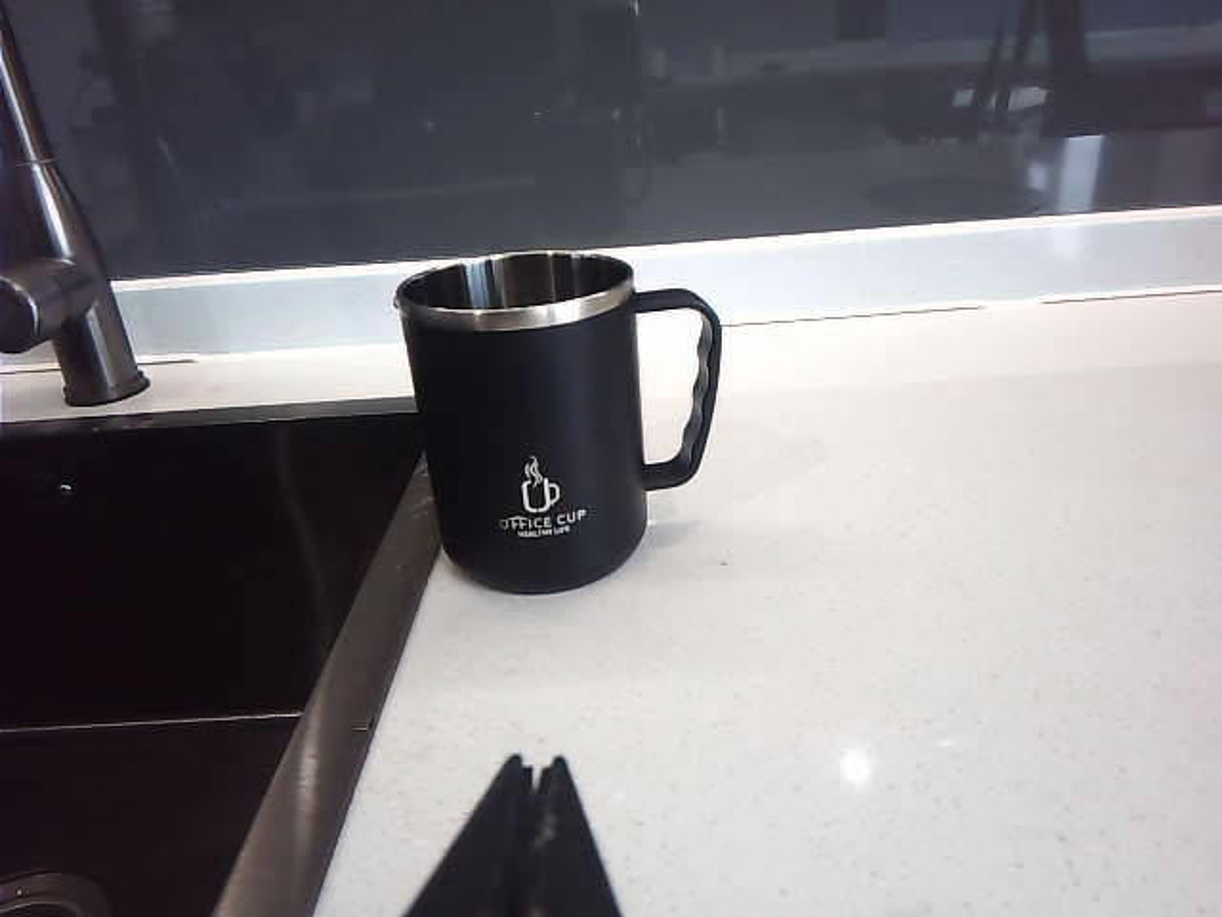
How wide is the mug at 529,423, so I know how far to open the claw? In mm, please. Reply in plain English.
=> To grasp the mug at 529,423, the gripper must open about 114 millimeters.
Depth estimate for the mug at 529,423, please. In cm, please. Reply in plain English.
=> Looking through the camera, the mug at 529,423 is about 29.0 centimeters away.
